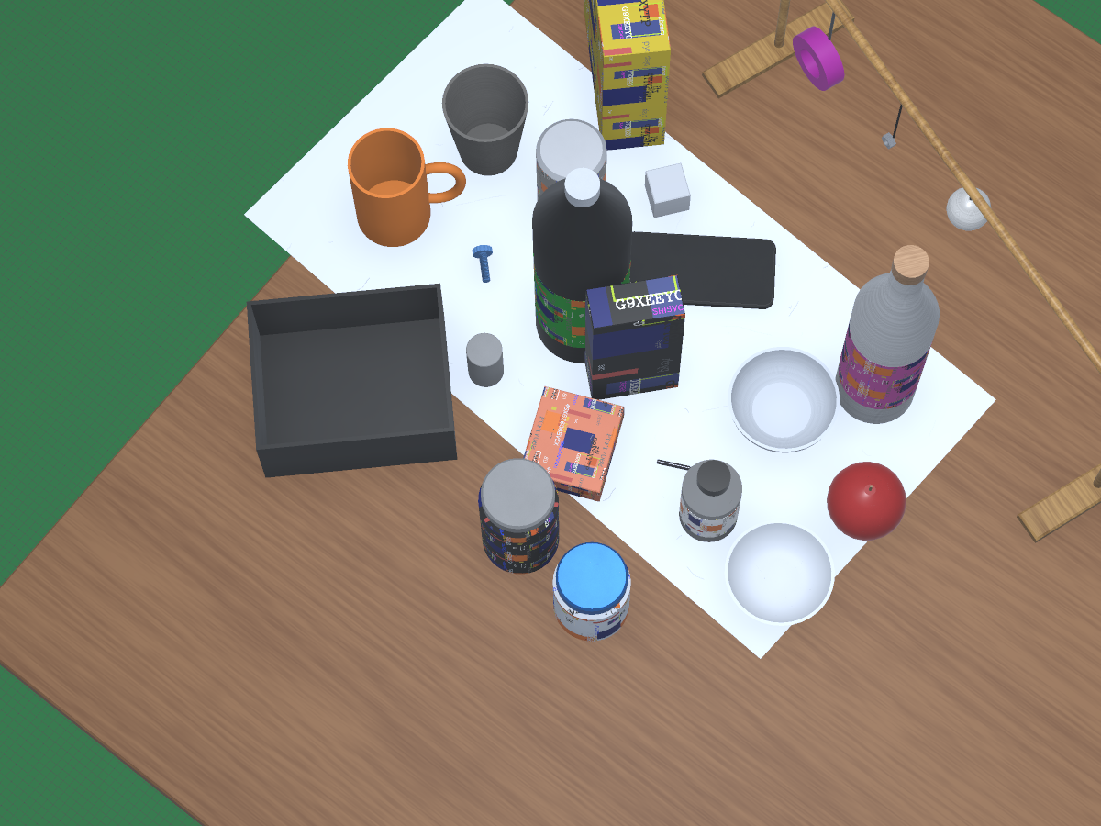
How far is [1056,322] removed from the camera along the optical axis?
2620mm

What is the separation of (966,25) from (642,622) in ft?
2.280

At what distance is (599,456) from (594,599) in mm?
172

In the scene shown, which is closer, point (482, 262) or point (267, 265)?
point (482, 262)

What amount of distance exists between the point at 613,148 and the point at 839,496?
1.408 ft

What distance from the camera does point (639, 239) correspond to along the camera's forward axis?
8.673 feet

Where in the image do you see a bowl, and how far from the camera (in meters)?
(784, 399), 2.591 meters

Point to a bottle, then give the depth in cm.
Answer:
[710,500], 246.4 cm

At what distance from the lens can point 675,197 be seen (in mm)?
2628

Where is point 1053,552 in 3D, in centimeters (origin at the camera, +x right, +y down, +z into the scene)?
(46.5, 12.9, 254.2)

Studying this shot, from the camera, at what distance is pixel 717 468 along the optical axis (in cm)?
245.4

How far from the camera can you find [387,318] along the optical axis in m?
2.609

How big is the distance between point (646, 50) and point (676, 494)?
0.411m

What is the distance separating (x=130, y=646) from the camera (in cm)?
251.9

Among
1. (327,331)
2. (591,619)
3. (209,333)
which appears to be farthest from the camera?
(209,333)

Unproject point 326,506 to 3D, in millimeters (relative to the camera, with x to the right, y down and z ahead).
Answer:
(-209, 87, 2564)

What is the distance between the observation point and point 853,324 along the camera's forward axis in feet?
7.972

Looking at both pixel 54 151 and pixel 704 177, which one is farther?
pixel 54 151

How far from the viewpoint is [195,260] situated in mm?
3495
